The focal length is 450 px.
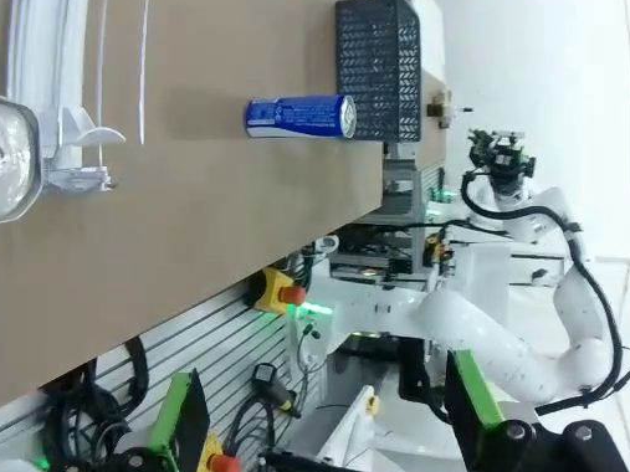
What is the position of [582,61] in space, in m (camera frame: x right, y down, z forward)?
(2.737, -1.806, 3.814)

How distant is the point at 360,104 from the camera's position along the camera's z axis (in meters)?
0.801

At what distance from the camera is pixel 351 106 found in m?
0.538

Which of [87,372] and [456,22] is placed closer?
[87,372]

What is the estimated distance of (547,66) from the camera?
13.017 feet

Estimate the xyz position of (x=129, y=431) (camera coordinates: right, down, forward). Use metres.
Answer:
(-0.250, 0.262, 0.531)

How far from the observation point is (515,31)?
400.0 cm

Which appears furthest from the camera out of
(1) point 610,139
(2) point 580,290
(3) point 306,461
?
(1) point 610,139

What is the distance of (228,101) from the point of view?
20.51 inches

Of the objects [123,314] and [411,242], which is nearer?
[123,314]

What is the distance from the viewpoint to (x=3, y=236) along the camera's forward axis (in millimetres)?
272

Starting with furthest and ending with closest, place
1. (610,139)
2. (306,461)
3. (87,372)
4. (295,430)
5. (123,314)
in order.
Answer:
(610,139) → (295,430) → (306,461) → (87,372) → (123,314)

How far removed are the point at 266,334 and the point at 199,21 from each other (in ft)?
2.170

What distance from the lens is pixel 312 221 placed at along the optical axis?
784mm

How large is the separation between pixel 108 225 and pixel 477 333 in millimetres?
731

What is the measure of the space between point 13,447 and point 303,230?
545 mm

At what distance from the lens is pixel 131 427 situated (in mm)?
570

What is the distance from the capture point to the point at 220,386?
2.583 ft

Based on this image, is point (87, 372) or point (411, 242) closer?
point (87, 372)

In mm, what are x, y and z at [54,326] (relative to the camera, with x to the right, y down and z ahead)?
(-212, 72, 317)

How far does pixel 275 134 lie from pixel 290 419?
0.762 meters

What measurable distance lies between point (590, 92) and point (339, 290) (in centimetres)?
426.7

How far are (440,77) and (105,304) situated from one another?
341.9 centimetres
